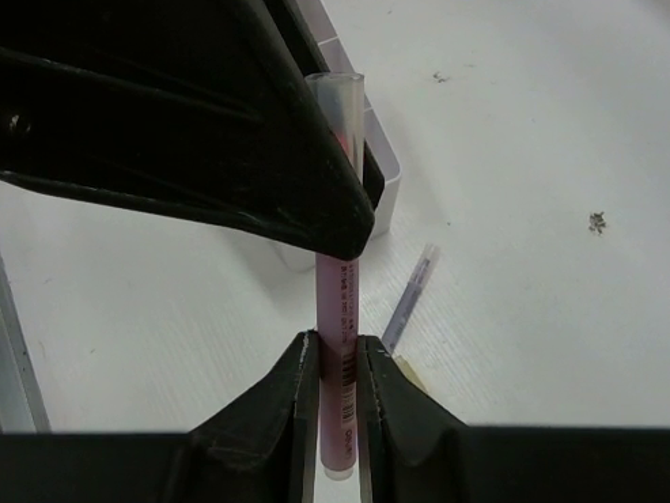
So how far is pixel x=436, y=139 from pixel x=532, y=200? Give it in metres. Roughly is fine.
0.10 metres
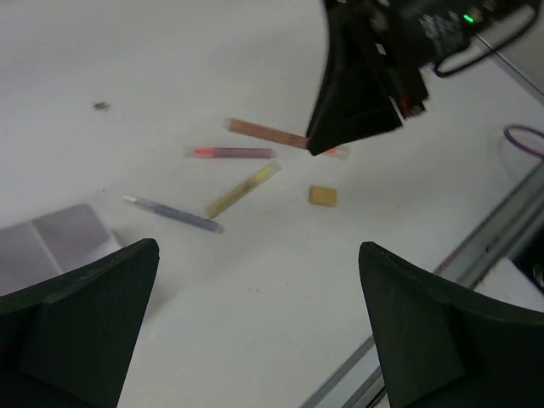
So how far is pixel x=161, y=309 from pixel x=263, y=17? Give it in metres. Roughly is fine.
0.48 metres
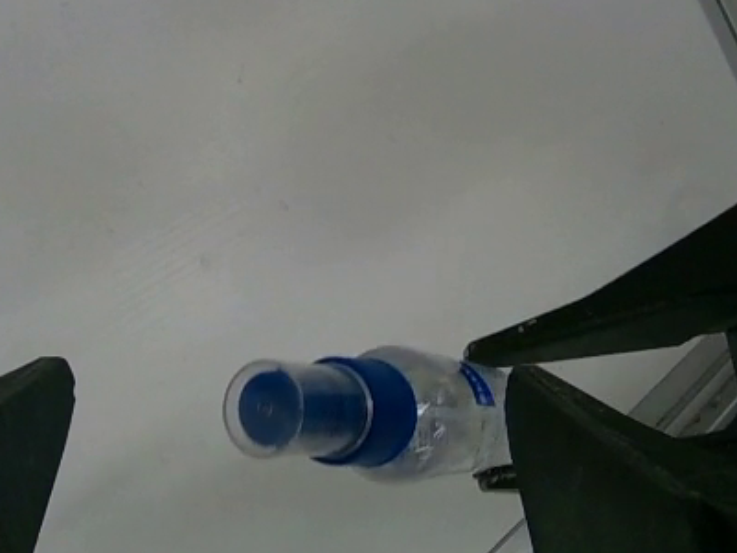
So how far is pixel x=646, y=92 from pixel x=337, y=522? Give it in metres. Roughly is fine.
0.37 metres
